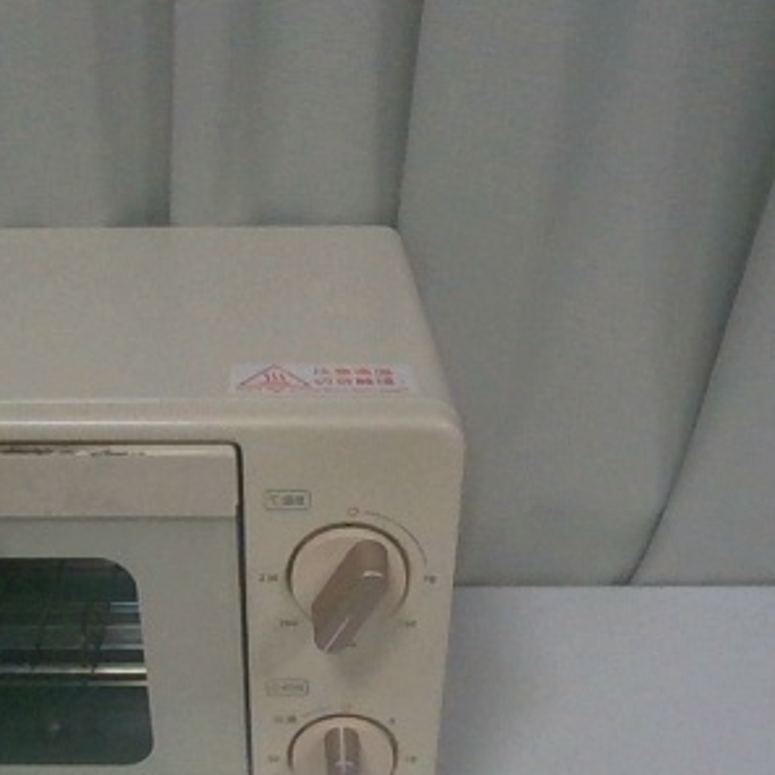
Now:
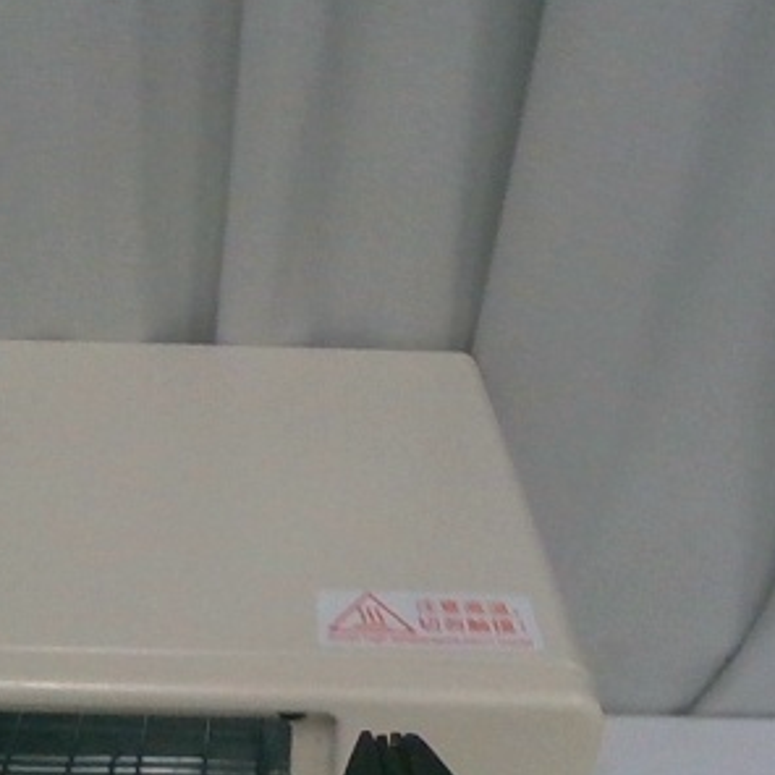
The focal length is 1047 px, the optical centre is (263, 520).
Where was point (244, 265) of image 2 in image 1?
[189, 151]
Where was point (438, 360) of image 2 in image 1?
[362, 230]
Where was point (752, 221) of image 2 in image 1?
[631, 93]
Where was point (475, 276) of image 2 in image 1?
[393, 157]
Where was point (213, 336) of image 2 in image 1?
[166, 221]
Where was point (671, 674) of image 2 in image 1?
[605, 540]
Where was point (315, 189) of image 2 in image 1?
[246, 79]
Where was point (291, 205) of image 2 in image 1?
[226, 93]
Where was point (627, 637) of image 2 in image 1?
[560, 503]
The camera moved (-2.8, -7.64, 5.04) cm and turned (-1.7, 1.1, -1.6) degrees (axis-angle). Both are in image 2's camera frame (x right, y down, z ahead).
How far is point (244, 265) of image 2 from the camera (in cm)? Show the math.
Same point in image 1: (189, 151)
Lens distortion: small
With the camera's turn undone = (189, 151) rotated by (1.7, -1.1, 1.6) degrees = (179, 113)
Shift in y = 113 - 265 = -152 px
Pixels from centre = 113 - 520 = -407 px
Depth = (focal length · move down - pixels from centre · move ahead) / shift = (1047 · (-7.64) - (-407) · 5.04) / (-152) = (-7999.08 - (-2051.28)) / (-152) = -5947.8 / (-152) = 39.1 cm
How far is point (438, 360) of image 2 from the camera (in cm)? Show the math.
Same point in image 1: (362, 230)
Lens distortion: small
With the camera's turn undone = (362, 230) rotated by (1.7, -1.1, 1.6) degrees = (351, 199)
Shift in y = 199 - 360 = -161 px
Pixels from centre = 199 - 520 = -321 px
Depth = (focal length · move down - pixels from centre · move ahead) / shift = (1047 · (-7.64) - (-321) · 5.04) / (-161) = (-7999.08 - (-1617.84)) / (-161) = -6381.24 / (-161) = 39.6 cm
